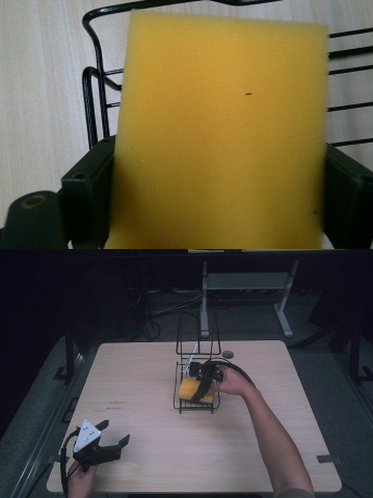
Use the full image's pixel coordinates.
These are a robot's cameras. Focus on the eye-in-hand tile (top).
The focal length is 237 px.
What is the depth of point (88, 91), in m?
0.113
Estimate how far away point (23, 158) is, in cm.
16.0
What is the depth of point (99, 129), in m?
0.157
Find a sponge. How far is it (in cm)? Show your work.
Pixel: (218, 142)
Edges: (118, 135), (325, 143)
Size in pixels = √((325 − 118)² + (143 − 135)²) = 207 px
Actual size ≈ 6.8 cm
Depth = focal length × actual size ÷ size in pixels = 237 × 6.8 ÷ 207 = 7.8 cm
